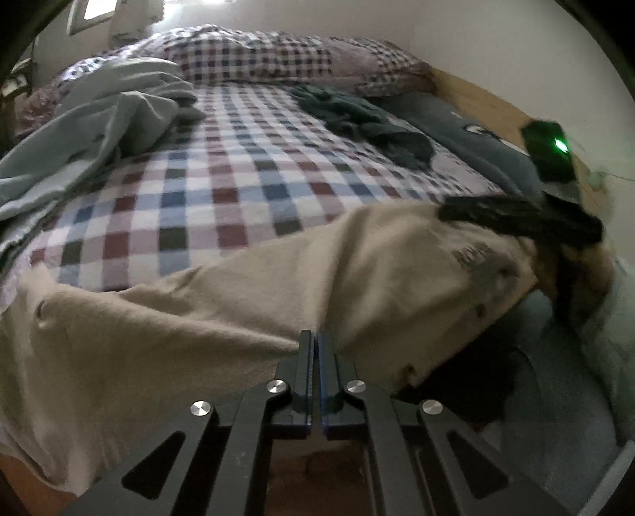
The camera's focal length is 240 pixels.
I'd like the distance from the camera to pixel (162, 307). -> 0.129 m
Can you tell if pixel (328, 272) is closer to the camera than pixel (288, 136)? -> yes
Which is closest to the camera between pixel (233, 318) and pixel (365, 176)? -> pixel (233, 318)
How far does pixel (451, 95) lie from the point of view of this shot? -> 0.903 m
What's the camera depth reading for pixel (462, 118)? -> 0.769 m
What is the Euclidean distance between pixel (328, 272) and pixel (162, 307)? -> 0.108 m
